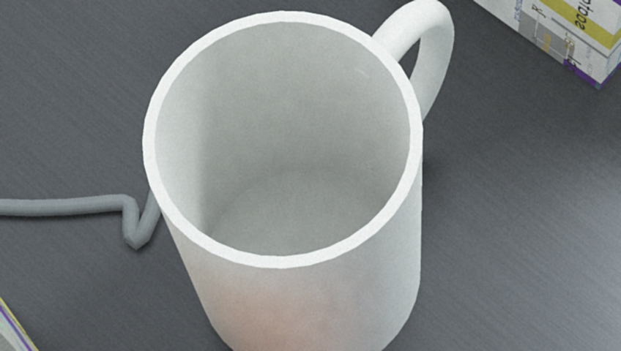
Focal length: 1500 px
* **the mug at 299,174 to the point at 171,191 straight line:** 88 mm
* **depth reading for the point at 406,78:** 393 mm
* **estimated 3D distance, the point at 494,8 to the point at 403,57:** 36 mm
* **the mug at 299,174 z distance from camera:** 498 mm
